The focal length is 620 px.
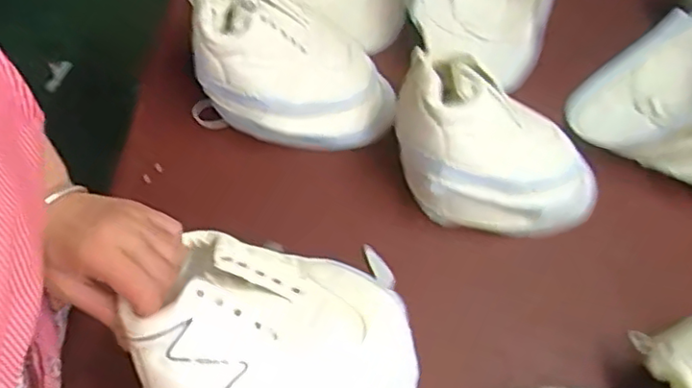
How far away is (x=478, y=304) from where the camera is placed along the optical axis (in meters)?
0.634

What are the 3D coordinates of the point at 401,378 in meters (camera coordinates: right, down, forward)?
(0.039, 0.132, 0.439)

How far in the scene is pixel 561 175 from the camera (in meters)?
0.645

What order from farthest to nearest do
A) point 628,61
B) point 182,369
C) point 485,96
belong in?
point 628,61 > point 485,96 > point 182,369

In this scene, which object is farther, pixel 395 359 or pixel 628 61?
pixel 628 61

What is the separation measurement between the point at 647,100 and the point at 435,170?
0.289m

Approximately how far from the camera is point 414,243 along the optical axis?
0.668 m

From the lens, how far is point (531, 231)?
0.653 m

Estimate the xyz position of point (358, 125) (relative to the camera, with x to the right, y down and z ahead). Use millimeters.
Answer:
(14, -76, 684)

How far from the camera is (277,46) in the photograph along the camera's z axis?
0.664 metres

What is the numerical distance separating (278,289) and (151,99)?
362mm

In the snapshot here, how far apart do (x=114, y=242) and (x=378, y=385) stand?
20.9 centimetres

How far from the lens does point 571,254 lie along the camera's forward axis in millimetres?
642

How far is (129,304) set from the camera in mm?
428

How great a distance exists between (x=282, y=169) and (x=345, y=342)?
12.36 inches

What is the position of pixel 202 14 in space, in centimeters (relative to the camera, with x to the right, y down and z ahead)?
(-15.1, -18.8, 64.7)

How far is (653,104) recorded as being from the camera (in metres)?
0.708

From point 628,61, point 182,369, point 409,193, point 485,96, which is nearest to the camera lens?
point 182,369

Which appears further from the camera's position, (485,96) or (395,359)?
(485,96)

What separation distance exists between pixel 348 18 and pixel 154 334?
50.5cm

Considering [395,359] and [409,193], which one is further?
[409,193]

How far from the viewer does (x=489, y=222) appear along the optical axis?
645 mm

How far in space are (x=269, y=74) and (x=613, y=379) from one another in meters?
0.453
